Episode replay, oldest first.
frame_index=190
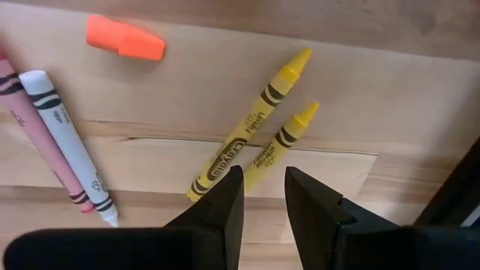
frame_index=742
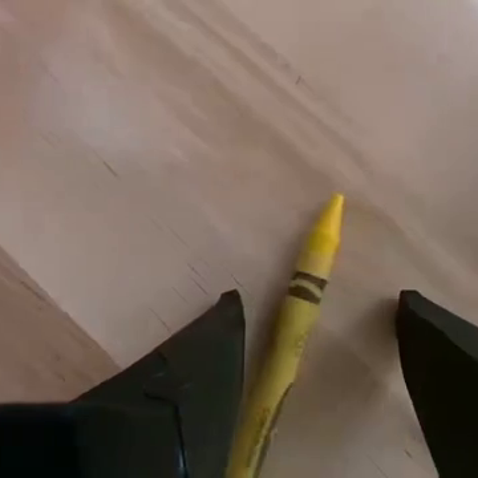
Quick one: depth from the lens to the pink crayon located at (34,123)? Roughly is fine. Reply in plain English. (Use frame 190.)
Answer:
It's about 98 millimetres away.
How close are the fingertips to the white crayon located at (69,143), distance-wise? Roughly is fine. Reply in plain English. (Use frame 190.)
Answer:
Something like 89 millimetres.
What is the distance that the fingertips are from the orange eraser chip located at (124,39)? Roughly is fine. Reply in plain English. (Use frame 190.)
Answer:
78 millimetres in a straight line.
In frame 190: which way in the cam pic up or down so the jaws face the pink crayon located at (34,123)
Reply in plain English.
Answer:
The gripper should go up.
